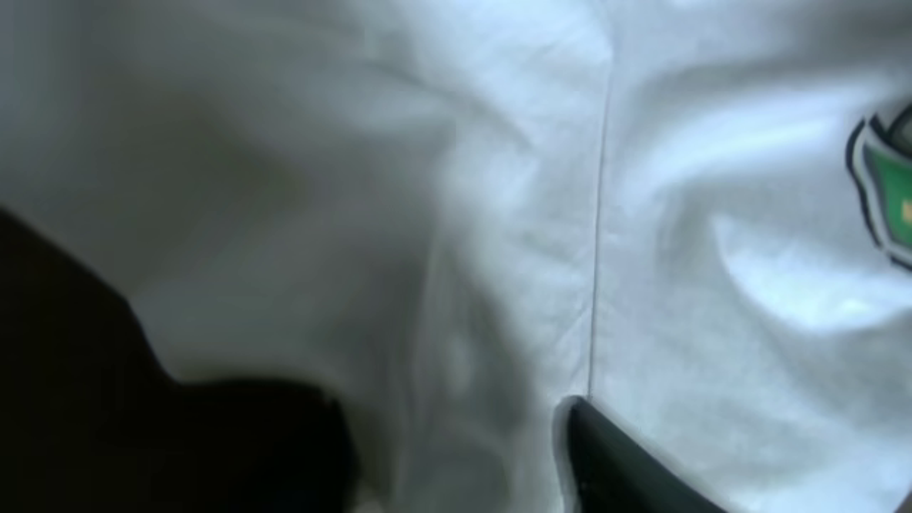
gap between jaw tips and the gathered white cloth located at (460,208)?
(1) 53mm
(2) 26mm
(1) 53mm
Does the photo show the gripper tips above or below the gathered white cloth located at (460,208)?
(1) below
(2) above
(1) below
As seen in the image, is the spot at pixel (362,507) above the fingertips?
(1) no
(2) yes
(1) no
